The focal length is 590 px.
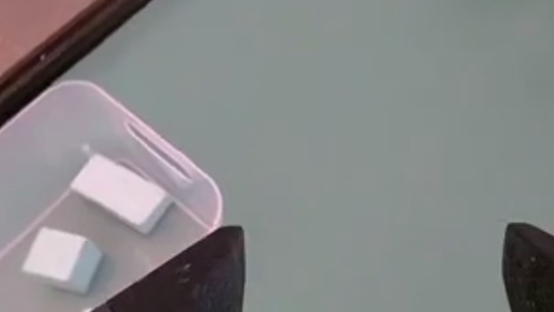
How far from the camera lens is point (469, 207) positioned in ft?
1.28

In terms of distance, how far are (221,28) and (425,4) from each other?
166 millimetres

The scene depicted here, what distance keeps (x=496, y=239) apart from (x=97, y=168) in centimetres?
27.2

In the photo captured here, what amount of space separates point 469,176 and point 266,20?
0.20 m

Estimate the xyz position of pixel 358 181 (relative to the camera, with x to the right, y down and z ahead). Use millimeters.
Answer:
(57, 18, 408)

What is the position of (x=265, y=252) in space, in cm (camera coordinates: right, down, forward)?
(-0.7, 6.3, 39.1)

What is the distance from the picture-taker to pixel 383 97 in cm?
43.5

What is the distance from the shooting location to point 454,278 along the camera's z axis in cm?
37.2

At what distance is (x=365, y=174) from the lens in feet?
1.34

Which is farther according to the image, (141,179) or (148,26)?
(148,26)

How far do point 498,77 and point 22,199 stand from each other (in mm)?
351

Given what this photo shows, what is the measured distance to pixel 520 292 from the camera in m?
0.10

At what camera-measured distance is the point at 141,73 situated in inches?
18.16

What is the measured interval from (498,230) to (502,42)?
15.6 cm

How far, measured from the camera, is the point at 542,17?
45.5cm

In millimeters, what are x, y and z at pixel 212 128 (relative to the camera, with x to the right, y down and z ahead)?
(-46, -20, 435)

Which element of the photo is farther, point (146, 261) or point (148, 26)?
point (148, 26)

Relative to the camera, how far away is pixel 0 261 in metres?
0.40

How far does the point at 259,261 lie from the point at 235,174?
66 mm

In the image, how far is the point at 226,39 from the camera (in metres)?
0.47

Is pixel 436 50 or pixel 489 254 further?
pixel 436 50
